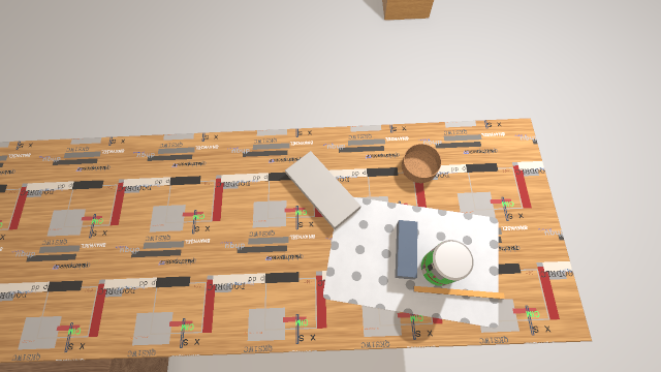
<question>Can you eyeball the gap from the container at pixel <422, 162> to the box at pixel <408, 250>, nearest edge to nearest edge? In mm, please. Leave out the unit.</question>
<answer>102</answer>
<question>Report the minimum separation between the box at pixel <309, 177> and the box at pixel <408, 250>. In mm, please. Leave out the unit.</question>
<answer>87</answer>
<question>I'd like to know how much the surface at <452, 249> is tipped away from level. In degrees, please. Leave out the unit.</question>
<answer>0</answer>
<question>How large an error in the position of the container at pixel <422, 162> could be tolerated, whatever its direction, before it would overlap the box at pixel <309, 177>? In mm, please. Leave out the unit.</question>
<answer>133</answer>
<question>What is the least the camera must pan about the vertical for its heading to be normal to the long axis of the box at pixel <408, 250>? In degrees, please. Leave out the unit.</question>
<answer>84</answer>
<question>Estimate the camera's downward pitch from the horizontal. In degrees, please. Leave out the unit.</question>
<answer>69</answer>
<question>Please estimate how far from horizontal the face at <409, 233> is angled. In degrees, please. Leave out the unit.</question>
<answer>0</answer>
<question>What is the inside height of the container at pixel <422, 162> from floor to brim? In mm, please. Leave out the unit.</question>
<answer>31</answer>
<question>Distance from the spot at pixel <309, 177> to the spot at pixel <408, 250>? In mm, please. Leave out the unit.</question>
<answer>270</answer>
